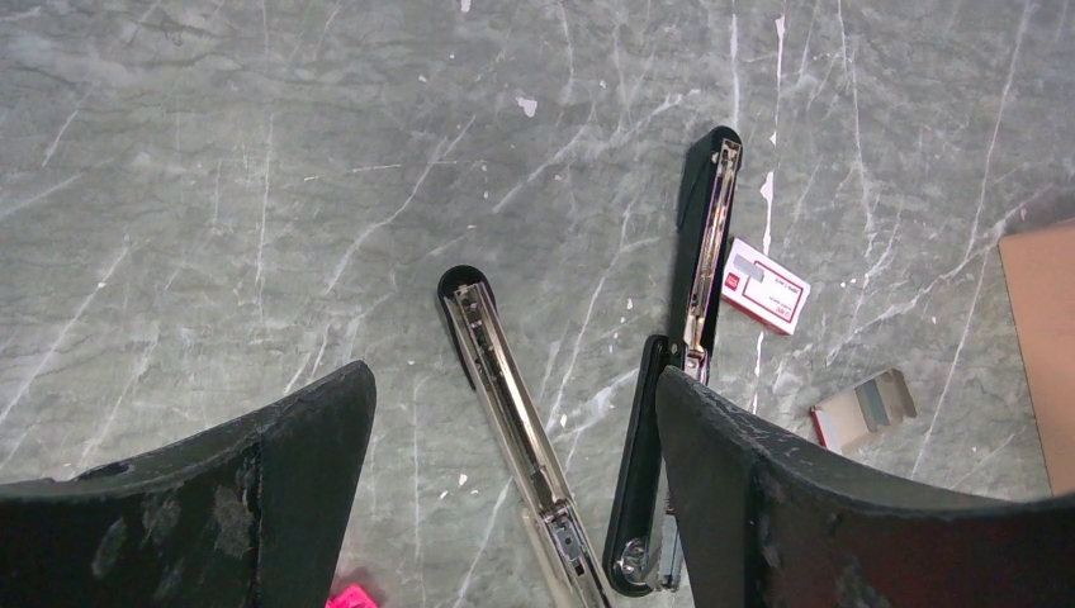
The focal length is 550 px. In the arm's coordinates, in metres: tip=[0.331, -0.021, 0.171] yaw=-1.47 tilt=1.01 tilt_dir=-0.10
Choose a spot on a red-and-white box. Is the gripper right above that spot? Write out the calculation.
Red-and-white box: pixel (763, 290)
Where the gripper would land: (434, 363)
Gap right in the image ≈ 0.213 m
Gap up in the image ≈ 0.050 m
Image right, in the arm's axes = (cos(yaw), sin(yaw)) = (cos(-1.47), sin(-1.47)) = (0.101, -0.995)
Image up, in the arm's axes = (-sin(yaw), cos(yaw)) = (0.995, 0.101)
Move = gap right · image right + gap up · image up = 0.213 · (0.101, -0.995) + 0.050 · (0.995, 0.101) = (0.071, -0.207) m
New position = tip + move = (0.331, -0.021) + (0.071, -0.207) = (0.402, -0.228) m
Length of the move = √(0.071² + (-0.207)²) = 0.219 m
Lined up (within 0.02 m)? 0.219 ≥ 0.02, so no
